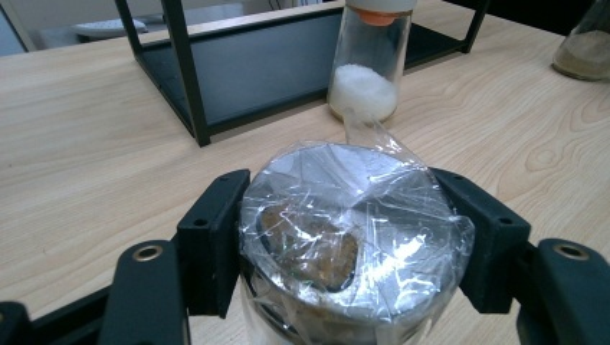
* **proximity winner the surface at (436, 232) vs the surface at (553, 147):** the surface at (436, 232)
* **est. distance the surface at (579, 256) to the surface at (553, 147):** 28.3 cm
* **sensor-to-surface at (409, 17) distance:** 24.0 cm
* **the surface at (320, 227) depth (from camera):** 6.5 cm
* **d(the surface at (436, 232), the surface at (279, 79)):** 29.4 cm
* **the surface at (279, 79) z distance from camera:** 33.4 cm
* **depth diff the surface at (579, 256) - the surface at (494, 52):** -38.2 cm
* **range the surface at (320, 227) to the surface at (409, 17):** 23.3 cm
